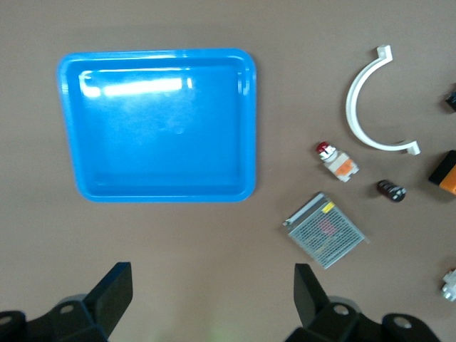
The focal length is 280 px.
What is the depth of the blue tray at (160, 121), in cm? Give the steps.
True span ~ 33.4 cm
Opposite edges: (66, 125), (255, 125)
Span in pixels = 255 - 66 = 189 px
Distance = focal length * true span / span in pixels = 280 * 33.4 / 189 = 49.5 cm
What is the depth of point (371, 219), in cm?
54.7
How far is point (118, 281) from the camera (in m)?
0.133
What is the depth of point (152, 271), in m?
0.592
